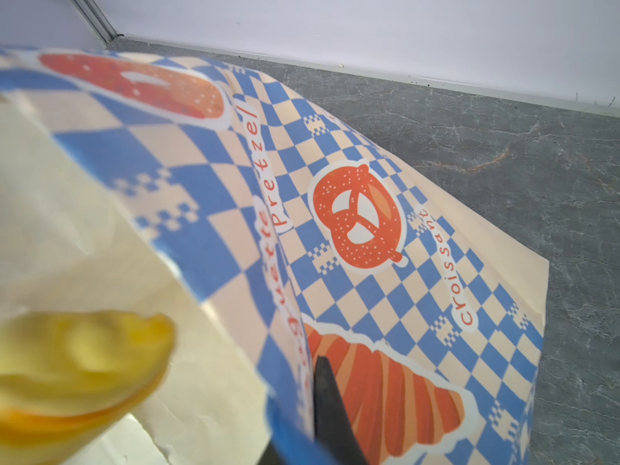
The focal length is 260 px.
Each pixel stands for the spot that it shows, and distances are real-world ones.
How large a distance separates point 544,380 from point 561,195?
230 millimetres

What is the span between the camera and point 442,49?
0.431m

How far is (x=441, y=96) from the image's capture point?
1.446ft

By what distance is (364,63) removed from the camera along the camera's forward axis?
49.4 cm

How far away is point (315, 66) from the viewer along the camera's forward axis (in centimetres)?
50.7

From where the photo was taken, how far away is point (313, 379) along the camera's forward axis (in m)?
0.084

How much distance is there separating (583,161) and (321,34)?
0.464 metres

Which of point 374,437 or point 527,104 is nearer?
point 374,437

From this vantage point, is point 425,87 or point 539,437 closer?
point 539,437

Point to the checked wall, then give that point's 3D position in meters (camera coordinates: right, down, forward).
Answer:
(337, 181), at (0.019, -0.032, 0.173)

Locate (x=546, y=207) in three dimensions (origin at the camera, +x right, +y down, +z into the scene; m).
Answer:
(0.322, -0.033, 0.352)

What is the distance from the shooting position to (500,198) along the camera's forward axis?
364 mm

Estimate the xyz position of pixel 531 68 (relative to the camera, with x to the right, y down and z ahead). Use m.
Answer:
(0.358, -0.249, 0.411)

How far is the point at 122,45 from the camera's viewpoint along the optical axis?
62.0 cm

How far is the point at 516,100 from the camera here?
1.392 feet

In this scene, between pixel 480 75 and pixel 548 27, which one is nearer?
pixel 548 27

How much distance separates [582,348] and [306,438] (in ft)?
1.268

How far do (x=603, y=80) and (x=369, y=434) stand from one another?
0.594 metres
